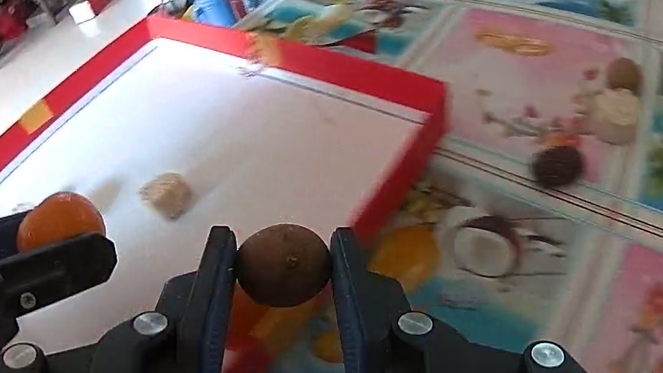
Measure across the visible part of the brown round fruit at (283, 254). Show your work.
Physical span ~ 2.2 cm
Edge pixels: (283, 224), (283, 307)
Span in pixels = 307 - 224 = 83 px
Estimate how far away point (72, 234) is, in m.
0.128
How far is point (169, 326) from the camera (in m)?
0.074
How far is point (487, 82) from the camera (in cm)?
23.6
